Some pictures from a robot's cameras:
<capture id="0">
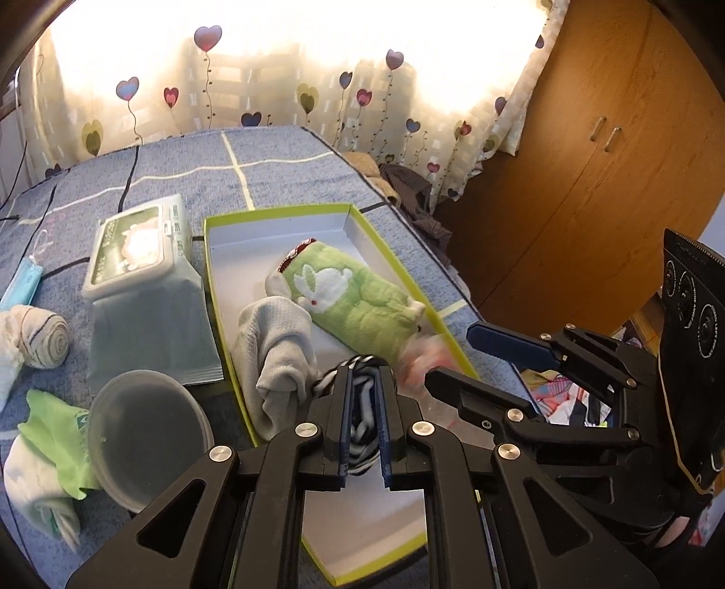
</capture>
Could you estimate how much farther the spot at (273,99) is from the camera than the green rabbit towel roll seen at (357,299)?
It's 258 millimetres farther away.
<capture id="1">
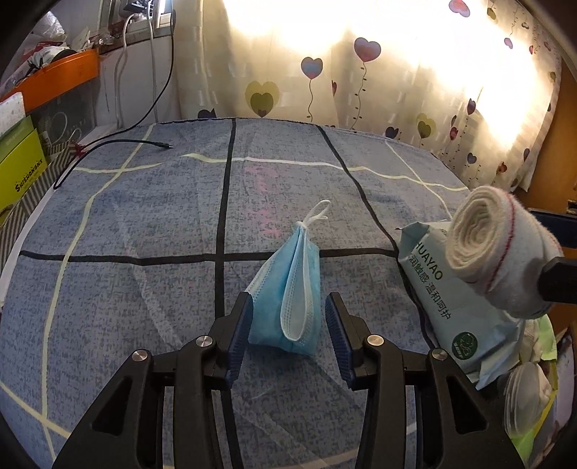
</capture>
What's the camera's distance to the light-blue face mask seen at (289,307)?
It's roughly 116 millimetres from the lens.
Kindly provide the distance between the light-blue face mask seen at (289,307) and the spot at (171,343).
Around 83 millimetres.
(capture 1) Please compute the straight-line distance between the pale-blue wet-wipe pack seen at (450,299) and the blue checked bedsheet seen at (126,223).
Close to 294 millimetres.
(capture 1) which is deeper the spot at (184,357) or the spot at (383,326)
The spot at (383,326) is further away.
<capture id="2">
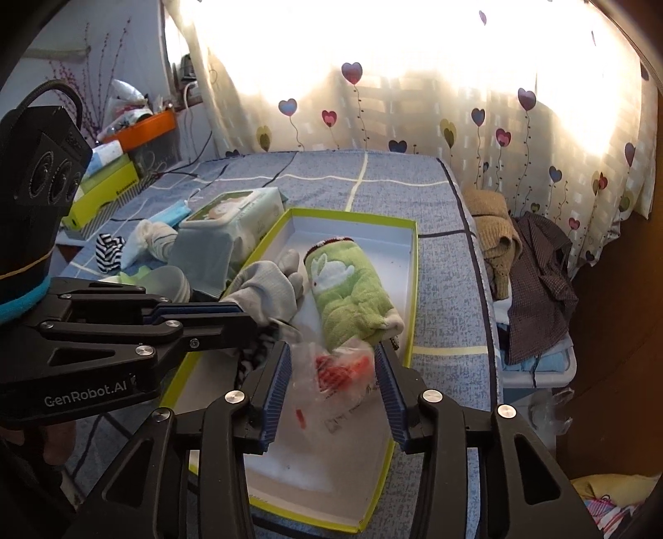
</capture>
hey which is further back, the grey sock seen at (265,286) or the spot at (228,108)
The spot at (228,108) is further away.
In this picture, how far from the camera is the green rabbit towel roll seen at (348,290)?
Around 202 millimetres.
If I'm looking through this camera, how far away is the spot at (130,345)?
Depth: 69 millimetres.
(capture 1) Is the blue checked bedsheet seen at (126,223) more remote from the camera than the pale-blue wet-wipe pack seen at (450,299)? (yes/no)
Yes.
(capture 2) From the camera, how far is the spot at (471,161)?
Around 519 millimetres.
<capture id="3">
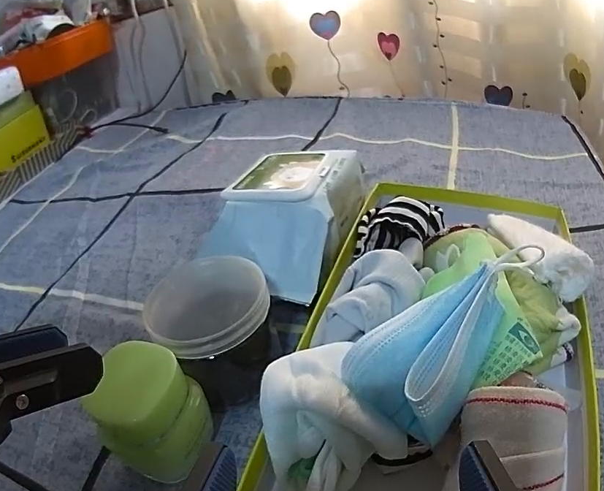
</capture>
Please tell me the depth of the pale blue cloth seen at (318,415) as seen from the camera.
176 millimetres or so.
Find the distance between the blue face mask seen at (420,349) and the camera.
180 millimetres.
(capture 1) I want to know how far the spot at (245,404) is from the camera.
About 106 millimetres from the camera.
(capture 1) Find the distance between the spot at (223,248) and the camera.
About 174 millimetres from the camera.
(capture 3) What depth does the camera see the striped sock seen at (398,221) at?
I'd say 274 millimetres.
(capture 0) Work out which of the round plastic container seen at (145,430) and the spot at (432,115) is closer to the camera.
The nearer one is the round plastic container seen at (145,430).
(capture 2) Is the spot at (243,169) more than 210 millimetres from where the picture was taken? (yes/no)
Yes.
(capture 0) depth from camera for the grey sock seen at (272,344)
Maybe 144 millimetres.
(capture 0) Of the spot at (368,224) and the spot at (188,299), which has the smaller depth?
The spot at (188,299) is closer to the camera.
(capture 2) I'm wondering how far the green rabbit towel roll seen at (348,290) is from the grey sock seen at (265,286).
Around 65 millimetres.
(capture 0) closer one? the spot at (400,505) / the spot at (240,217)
Should be the spot at (400,505).
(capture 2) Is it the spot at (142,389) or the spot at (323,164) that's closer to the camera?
Going with the spot at (142,389).
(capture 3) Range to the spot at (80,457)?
Estimated at 224 millimetres.
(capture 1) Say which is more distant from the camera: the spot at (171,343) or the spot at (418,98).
Probably the spot at (418,98).
